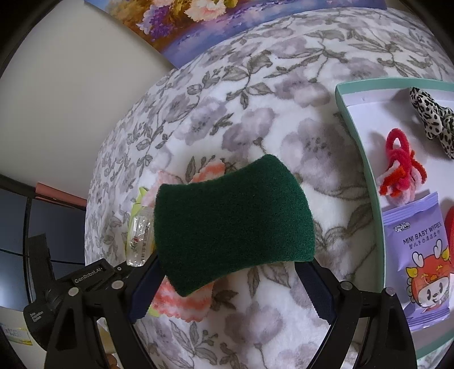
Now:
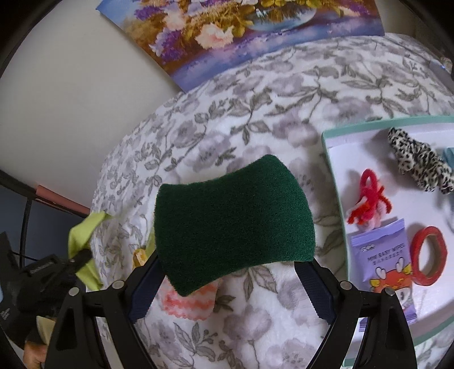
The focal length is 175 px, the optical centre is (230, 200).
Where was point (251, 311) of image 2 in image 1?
[258, 310]
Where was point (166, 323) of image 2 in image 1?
[162, 320]
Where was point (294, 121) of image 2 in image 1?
[300, 81]
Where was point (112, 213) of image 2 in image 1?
[106, 202]
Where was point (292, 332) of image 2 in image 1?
[308, 335]
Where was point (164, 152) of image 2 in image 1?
[155, 129]
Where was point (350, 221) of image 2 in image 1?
[382, 192]
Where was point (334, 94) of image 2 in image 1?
[343, 55]
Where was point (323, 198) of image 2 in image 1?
[344, 165]
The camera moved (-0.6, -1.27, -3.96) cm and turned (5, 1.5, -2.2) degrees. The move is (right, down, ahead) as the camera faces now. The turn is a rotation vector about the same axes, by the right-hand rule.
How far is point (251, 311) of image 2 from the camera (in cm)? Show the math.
Match in image 1: (258, 310)
Lens distortion: too large to triangulate
Depth by eye ≈ 16.1 cm
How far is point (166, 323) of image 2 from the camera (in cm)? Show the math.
Match in image 1: (162, 320)
Lens distortion: too large to triangulate
Depth by eye ≈ 20.7 cm
